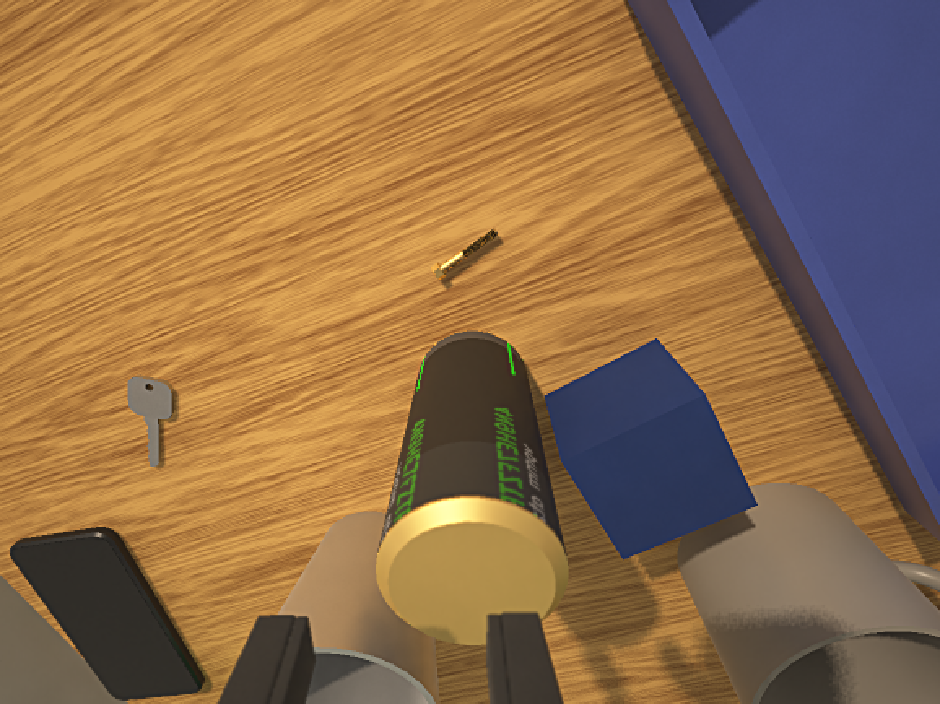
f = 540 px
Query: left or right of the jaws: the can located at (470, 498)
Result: right
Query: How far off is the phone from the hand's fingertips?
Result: 32.4 cm
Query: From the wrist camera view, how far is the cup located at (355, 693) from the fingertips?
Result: 20.9 cm
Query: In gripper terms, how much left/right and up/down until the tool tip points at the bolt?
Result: right: 1.6 cm, up: 4.1 cm
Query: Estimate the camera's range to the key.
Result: 27.7 cm
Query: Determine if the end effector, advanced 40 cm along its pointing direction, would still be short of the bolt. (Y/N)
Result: N
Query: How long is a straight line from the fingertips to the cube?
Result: 14.0 cm
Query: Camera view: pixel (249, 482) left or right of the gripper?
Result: left
